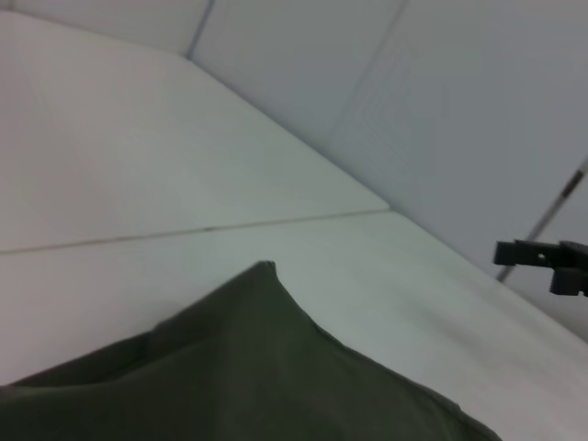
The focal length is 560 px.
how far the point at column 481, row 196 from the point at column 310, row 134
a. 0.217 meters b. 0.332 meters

b

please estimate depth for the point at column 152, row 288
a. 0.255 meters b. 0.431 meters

b

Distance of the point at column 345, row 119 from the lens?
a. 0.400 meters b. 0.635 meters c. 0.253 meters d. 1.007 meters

d

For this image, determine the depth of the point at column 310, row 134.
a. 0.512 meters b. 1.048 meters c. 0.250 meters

b

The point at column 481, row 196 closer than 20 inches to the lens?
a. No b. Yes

a

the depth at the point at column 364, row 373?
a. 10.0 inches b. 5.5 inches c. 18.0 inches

c

